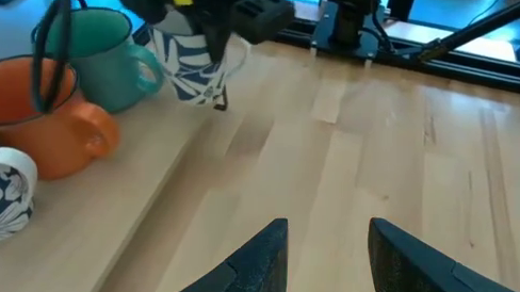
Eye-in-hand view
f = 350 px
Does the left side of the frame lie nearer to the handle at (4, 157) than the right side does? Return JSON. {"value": "yes"}
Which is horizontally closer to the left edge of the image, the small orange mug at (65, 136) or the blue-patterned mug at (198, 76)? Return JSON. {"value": "the small orange mug"}
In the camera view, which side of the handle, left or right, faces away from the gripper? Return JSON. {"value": "left"}
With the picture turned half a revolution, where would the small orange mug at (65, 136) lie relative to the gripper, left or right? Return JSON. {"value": "right"}
